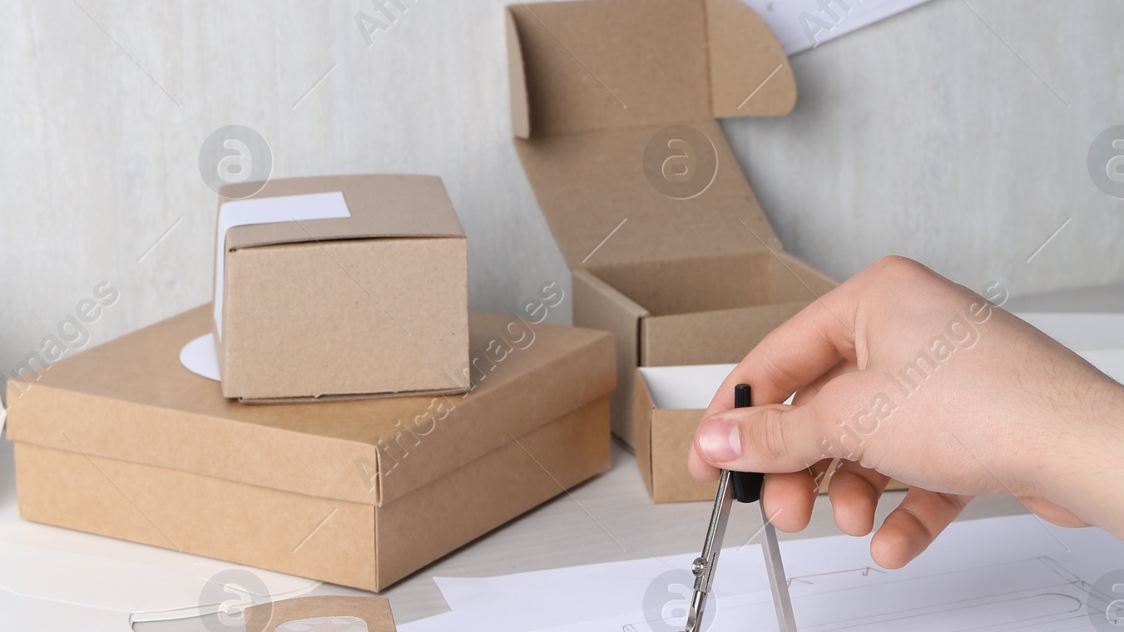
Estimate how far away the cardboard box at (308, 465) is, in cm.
95.3
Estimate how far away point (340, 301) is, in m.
0.947
